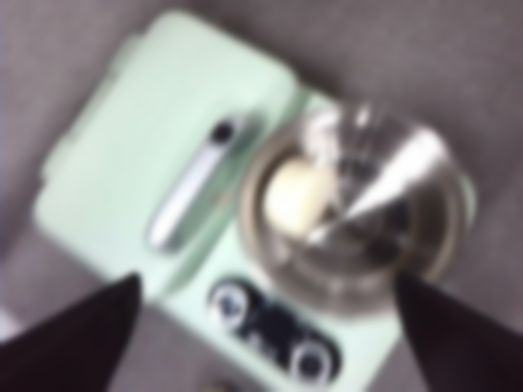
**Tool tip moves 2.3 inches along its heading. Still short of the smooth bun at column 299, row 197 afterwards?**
Yes.

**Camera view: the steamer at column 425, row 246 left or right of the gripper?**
Right.

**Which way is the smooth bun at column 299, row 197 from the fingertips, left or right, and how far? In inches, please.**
Right: 0.8 inches.

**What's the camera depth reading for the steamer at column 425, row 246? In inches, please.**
10.3 inches.

